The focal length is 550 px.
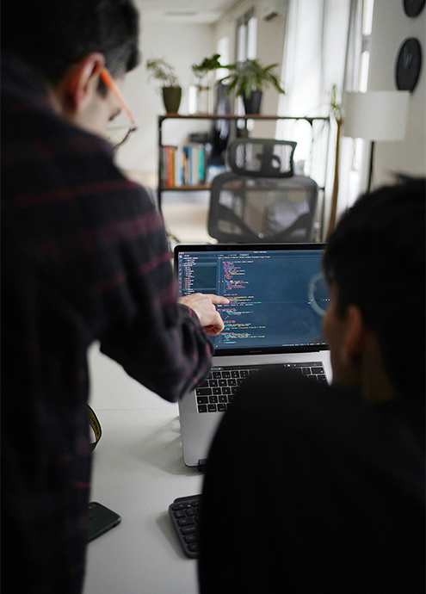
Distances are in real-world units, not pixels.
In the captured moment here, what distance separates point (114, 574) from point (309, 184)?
2.51 meters

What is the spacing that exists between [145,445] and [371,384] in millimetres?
664

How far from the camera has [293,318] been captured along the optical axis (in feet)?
4.02

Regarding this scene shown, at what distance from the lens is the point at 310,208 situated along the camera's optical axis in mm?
3016

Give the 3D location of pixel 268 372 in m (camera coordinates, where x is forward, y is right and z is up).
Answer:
(0.55, 0.06, -0.08)

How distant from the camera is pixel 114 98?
64 centimetres

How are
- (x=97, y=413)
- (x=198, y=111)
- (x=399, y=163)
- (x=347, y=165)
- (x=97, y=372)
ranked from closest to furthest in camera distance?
(x=97, y=413) < (x=97, y=372) < (x=399, y=163) < (x=347, y=165) < (x=198, y=111)

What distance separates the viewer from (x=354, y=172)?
4.22 meters

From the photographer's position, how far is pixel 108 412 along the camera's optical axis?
1234 mm

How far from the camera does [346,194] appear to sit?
4.17 metres

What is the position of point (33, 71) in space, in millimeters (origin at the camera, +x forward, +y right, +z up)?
(578, -188, 236)

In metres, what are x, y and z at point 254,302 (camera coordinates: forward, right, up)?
(1.20, 0.09, -0.01)

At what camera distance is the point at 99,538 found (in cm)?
86

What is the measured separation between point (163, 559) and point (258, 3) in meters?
6.81

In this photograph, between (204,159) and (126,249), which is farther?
(204,159)

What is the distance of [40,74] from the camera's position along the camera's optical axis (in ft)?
1.90

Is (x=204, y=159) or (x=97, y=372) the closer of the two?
(x=97, y=372)

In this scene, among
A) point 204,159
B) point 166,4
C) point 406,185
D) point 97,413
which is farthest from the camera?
point 166,4

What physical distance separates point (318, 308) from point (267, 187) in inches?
78.0

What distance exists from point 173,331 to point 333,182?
368 centimetres

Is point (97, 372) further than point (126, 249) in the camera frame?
Yes

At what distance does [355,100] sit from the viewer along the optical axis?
3031 millimetres

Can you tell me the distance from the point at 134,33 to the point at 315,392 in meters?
0.45
